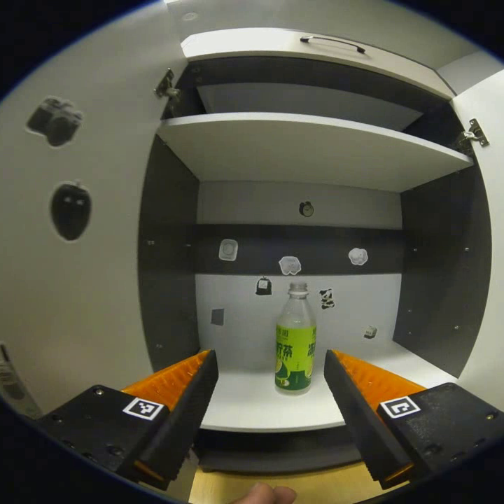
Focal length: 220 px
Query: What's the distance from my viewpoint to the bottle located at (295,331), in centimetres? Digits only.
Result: 28.7
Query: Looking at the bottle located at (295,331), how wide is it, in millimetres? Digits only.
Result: 54
